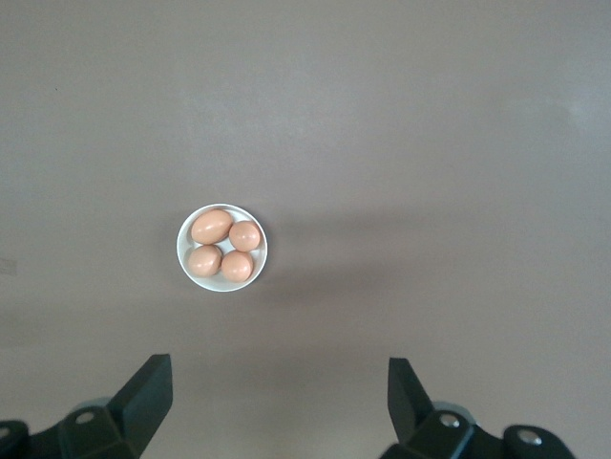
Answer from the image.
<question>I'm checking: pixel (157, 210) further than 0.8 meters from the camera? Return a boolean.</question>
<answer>False</answer>
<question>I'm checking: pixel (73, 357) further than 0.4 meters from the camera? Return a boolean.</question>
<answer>True</answer>
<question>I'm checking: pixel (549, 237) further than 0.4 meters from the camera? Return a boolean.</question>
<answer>True</answer>
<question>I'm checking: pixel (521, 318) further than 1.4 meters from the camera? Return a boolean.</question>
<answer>False</answer>
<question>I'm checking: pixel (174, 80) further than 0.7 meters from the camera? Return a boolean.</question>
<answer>False</answer>
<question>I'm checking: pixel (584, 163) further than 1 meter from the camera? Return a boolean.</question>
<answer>False</answer>
